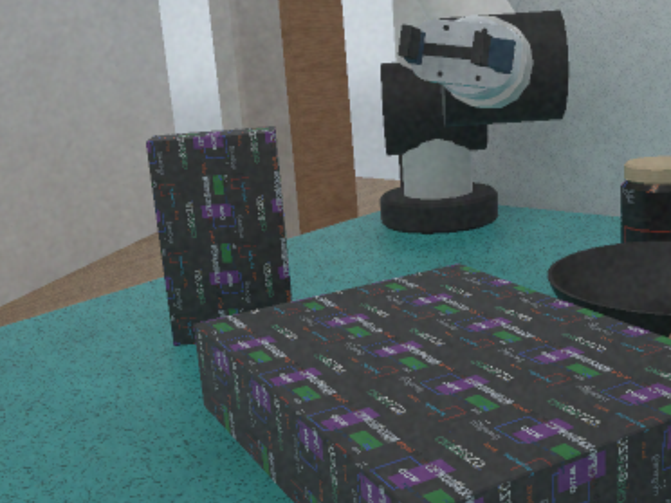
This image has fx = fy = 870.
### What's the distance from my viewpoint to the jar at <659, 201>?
71.0 cm

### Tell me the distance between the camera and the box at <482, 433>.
37.6 cm

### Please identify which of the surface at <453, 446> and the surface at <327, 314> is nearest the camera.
The surface at <453, 446>

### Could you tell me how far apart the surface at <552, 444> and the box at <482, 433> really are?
3.1 cm

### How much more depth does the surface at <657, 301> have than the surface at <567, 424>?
29.0 cm

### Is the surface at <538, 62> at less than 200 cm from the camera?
Yes

